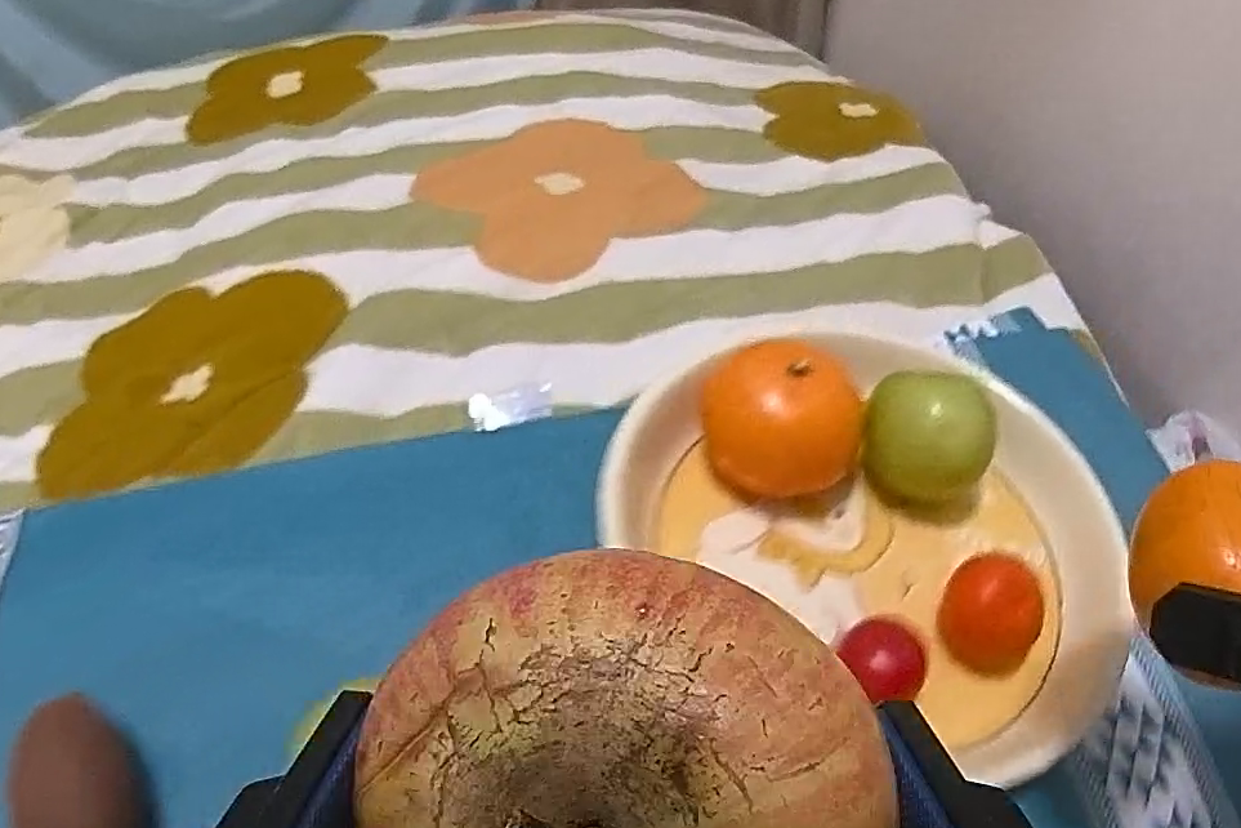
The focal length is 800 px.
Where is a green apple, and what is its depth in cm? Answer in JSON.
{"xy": [931, 428], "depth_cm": 27.6}
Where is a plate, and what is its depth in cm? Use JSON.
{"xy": [1053, 481], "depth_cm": 29.6}
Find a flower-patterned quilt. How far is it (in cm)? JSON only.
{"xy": [300, 248], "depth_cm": 67.4}
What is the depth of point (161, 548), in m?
0.276
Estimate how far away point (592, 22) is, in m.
1.002
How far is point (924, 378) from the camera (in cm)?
28.3
